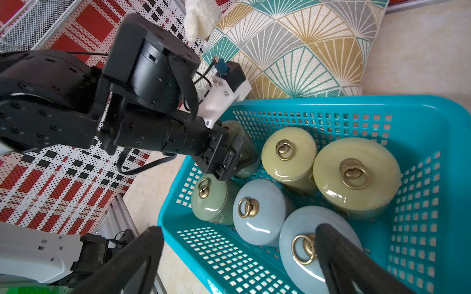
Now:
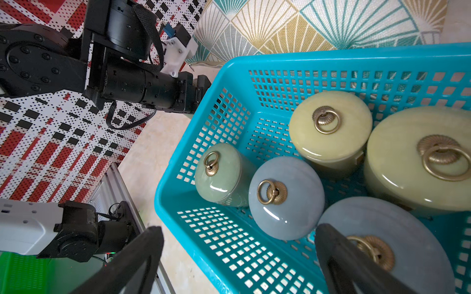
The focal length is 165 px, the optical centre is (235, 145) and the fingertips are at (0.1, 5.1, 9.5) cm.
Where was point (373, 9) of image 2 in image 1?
[309, 73]
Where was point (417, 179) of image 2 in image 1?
[340, 190]
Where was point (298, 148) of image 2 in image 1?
[267, 172]
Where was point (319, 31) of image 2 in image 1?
[277, 85]
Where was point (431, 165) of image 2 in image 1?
[347, 179]
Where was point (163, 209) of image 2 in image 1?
[165, 230]
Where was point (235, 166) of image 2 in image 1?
[222, 189]
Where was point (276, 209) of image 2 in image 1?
[251, 220]
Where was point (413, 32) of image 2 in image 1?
[337, 87]
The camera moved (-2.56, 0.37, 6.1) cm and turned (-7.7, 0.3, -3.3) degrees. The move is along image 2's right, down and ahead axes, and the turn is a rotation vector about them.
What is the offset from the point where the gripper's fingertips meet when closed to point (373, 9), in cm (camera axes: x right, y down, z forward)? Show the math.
Match in image 1: (309, 73)
Lens distortion: small
With the camera's turn undone = (309, 73) rotated by (7.7, -0.3, 3.3) degrees = (318, 50)
Disparity in x = 318 - 373 = -55 px
Pixels from centre = 318 - 235 = 83 px
Depth = (focal length × move right - pixels from centre × move ahead) / disparity = (165 × (-2.56) - 83 × 6.1) / (-55) = (-422.4 - 506.3) / (-55) = -928.7 / (-55) = 16.9 cm
Right of the camera ≈ 14.2 cm
Down from the camera ≈ -13.0 cm
From the fingertips = (right, down, depth) - fingertips = (14.2, -13.0, 16.9) - (0.1, 5.1, 9.5) = (14.1, -18.1, 7.4) cm
Would the fingertips close on that exact spot? no
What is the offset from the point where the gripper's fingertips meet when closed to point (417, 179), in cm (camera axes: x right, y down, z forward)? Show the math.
Match in image 1: (340, 190)
Lens distortion: small
With the camera's turn undone = (340, 190) rotated by (7.7, -0.3, 3.3) degrees = (334, 172)
Disparity in x = 334 - 417 = -83 px
Pixels from centre = 334 - 235 = 99 px
Depth = (focal length × move right - pixels from centre × move ahead) / disparity = (165 × (-2.56) - 99 × 6.1) / (-83) = (-422.4 - 603.9) / (-83) = -1026.3 / (-83) = 12.4 cm
Right of the camera = (x - centre x) × depth / focal length = (417 - 235) × 12.4 / 165 = 13.7 cm
Down from the camera = (y - centre y) × depth / focal length = (179 - 145) × 12.4 / 165 = 2.6 cm
From the fingertips = (right, down, depth) - fingertips = (13.7, 2.6, 12.4) - (0.1, 5.1, 9.5) = (13.6, -2.5, 2.9) cm
Would the fingertips close on that exact spot? no
